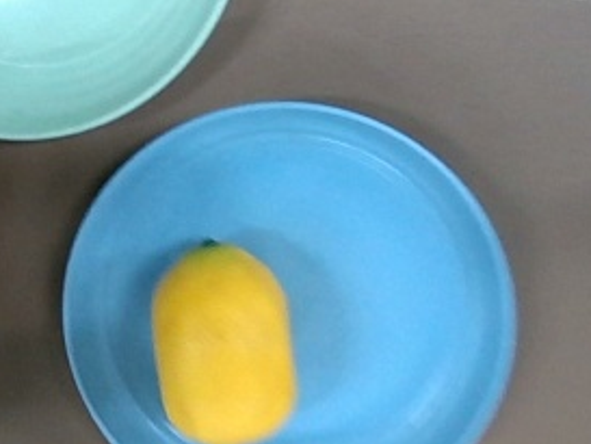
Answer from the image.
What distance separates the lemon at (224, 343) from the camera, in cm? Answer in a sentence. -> The lemon at (224, 343) sits 33.1 cm from the camera.
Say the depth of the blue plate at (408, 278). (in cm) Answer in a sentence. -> The camera is separated from the blue plate at (408, 278) by 37.5 cm.
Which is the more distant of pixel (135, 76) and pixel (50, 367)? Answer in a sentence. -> Of pixel (135, 76) and pixel (50, 367), the one farther from the camera is pixel (50, 367).
